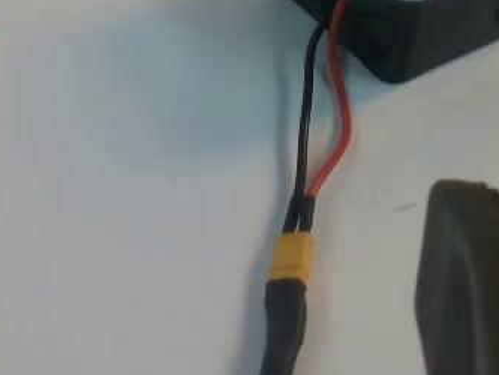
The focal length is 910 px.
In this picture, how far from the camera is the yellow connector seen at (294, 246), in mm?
That's 253 mm.

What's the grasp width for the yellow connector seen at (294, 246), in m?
The yellow connector seen at (294, 246): about 0.010 m.

